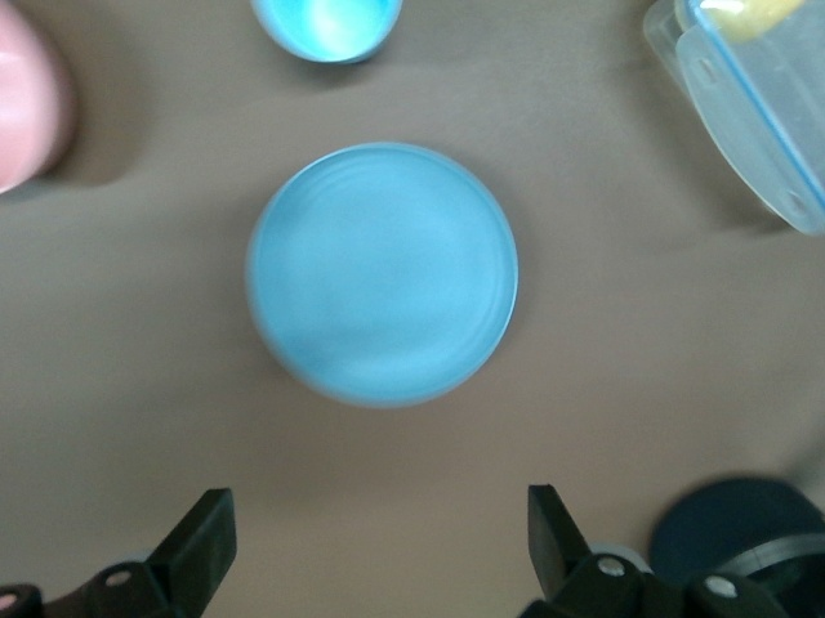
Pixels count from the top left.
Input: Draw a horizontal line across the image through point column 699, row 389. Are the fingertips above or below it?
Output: In the image, the fingertips are below point column 699, row 389.
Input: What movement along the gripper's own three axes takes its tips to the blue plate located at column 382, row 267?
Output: 1.3 centimeters left, 6.7 centimeters up and 23.1 centimeters forward.
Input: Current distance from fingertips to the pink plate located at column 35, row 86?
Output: It measures 37.2 centimeters.
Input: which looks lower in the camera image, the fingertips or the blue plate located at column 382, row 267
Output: In the camera image, the fingertips appear lower than the blue plate located at column 382, row 267.
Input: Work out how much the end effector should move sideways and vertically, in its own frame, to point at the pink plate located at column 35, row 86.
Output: You'd move 24.8 centimeters left and 19.2 centimeters up.
